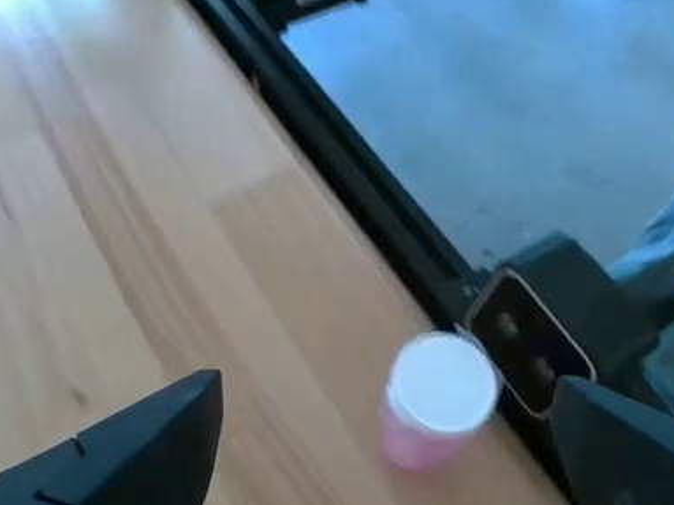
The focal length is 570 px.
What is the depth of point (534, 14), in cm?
154.7
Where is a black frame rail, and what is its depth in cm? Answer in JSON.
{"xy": [368, 192], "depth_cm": 25.3}
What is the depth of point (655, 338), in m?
0.167
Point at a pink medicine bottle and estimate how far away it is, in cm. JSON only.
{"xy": [439, 400], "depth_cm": 14.5}
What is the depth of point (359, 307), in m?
0.228
